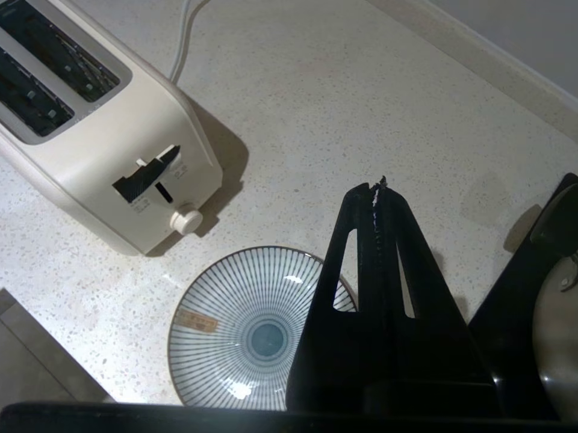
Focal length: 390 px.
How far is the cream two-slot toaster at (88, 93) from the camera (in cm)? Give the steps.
Actual size ≈ 12.7 cm
Edge pixels: (23, 176), (126, 47)
Apparent size = √((126 - 23)² + (176 - 47)²) = 165 px
Depth = focal length × actual size / apparent size = 390 × 12.7 / 165 = 30.0 cm
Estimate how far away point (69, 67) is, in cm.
30.1
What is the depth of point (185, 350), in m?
0.37
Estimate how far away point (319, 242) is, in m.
0.44
